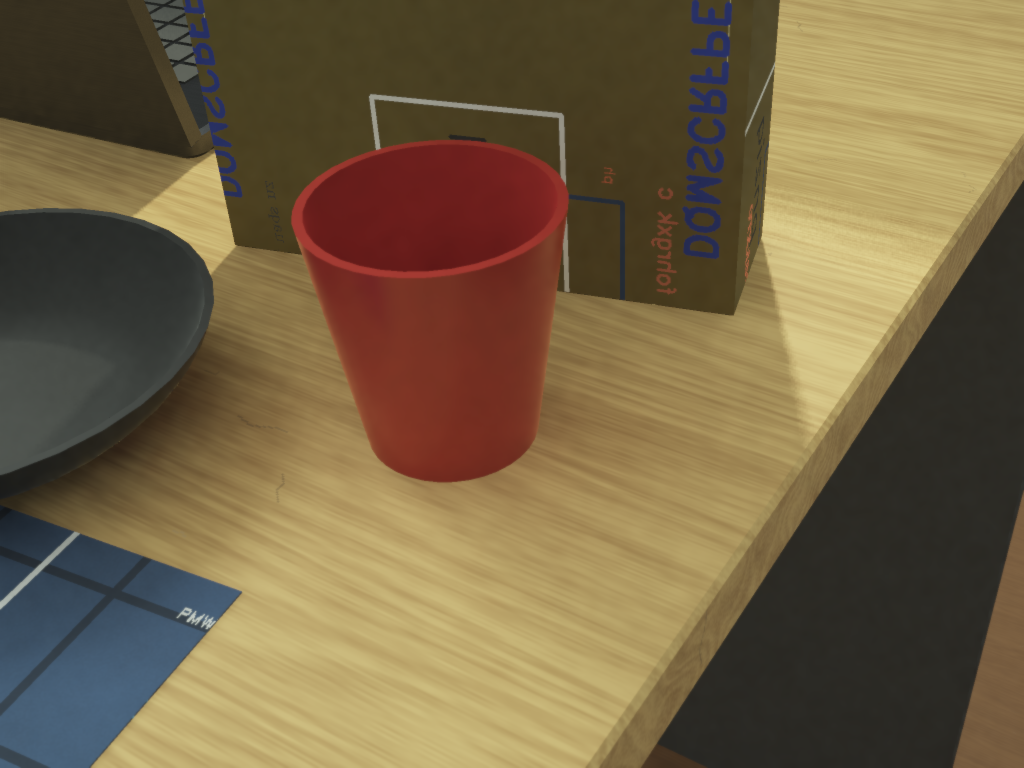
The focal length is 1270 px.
In this image, the depth of the spot at 634,95 is roughly 0.40 m.
In terms of distance to the camera, between the spot at 550,348 and the cup seen at 446,330 the larger belongs to the spot at 550,348.
The picture puts the spot at 272,182 at a depth of 0.47 m.
Between the spot at 373,229 and the spot at 318,743, the one that comes first in depth is the spot at 318,743.
From the spot at 634,95 to the cup seen at 446,330 it is 0.12 m.
distance from the spot at 519,417 to the spot at 318,743 is roughly 0.11 m
As far as I can tell, the spot at 445,348 is 0.34 m from the camera.
